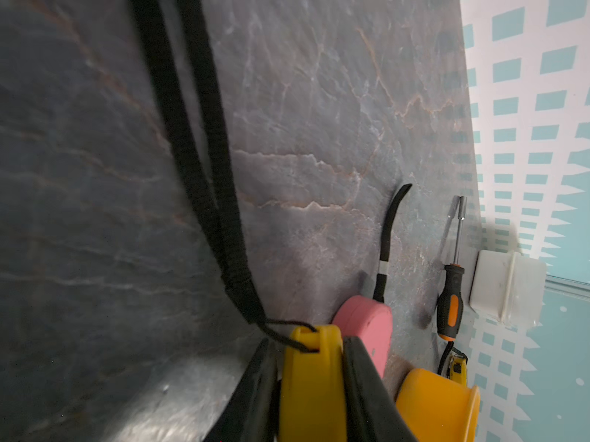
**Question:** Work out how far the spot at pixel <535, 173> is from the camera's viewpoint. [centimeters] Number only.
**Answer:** 43.3

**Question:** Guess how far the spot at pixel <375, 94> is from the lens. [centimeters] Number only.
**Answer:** 15.5

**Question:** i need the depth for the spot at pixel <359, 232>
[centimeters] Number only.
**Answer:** 16.4

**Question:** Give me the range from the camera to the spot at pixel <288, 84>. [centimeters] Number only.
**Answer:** 10.5

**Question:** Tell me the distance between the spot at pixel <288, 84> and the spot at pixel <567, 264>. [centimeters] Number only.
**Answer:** 92.0

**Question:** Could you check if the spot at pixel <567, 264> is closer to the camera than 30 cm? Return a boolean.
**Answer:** false

